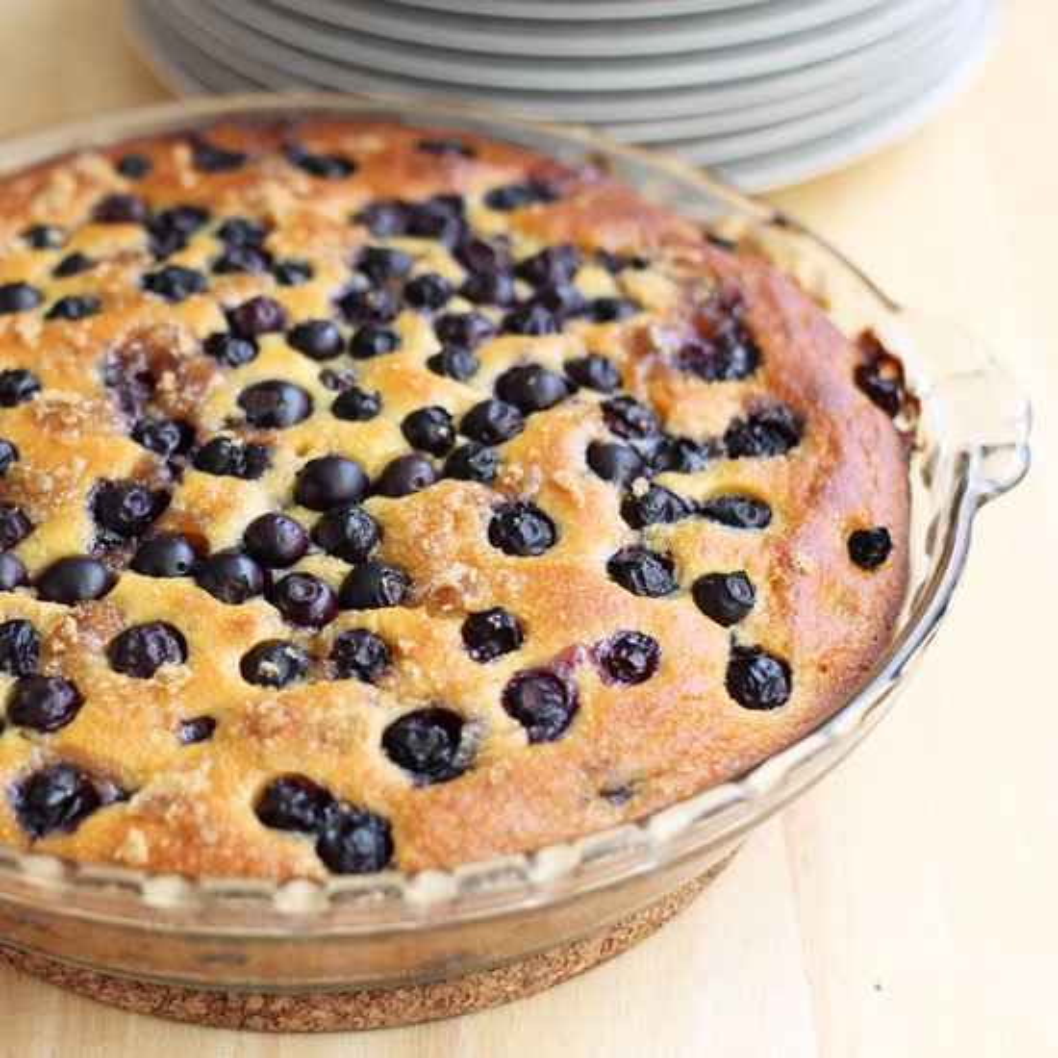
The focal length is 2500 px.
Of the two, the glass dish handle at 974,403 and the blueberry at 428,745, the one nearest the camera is the blueberry.
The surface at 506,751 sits 439 mm from the camera.
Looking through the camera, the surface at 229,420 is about 497 mm away.
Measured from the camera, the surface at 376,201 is 558 mm away.
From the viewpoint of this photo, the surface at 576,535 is 476 mm away.
